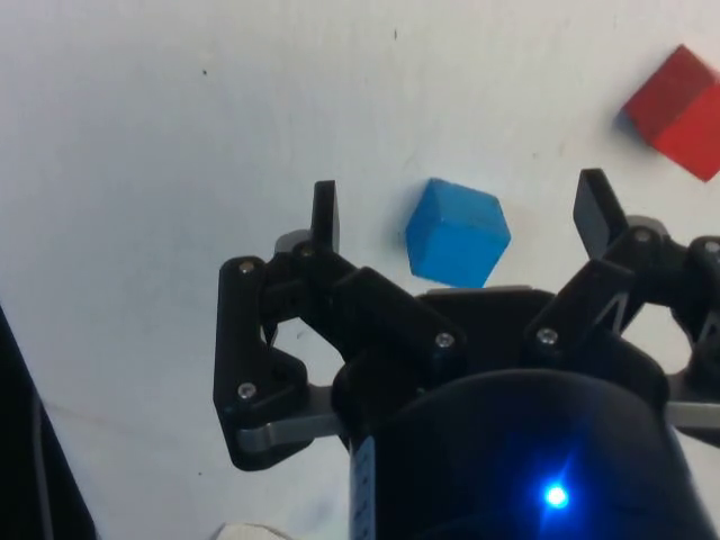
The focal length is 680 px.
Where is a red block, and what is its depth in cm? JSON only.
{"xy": [681, 110], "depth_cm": 38.3}
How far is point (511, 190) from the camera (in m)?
0.47
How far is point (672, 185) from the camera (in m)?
0.47
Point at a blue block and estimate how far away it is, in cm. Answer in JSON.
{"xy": [456, 233], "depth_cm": 42.6}
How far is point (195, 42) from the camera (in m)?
0.39
